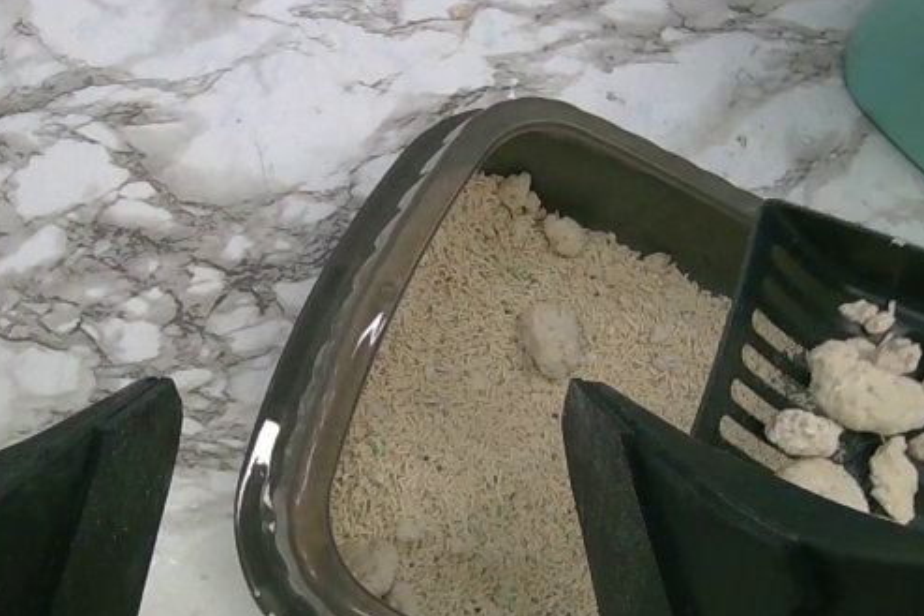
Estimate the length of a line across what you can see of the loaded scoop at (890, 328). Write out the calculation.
True size: about 7.1 cm
Edge pixels: (845, 472), (917, 247)
Size in pixels = sqrt((917 - 845)^2 + (472 - 247)^2) = 236 px
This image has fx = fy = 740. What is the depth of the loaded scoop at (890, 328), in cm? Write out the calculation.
Depth = focal length * true size / size in pixels = 740 * 7.1 / 236 = 22.3 cm
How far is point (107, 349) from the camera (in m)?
0.36
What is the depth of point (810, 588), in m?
0.06
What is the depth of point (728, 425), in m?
0.21
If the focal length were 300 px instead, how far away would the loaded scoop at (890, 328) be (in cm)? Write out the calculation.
Depth = focal length * true size / size in pixels = 300 * 7.1 / 236 = 9.0 cm
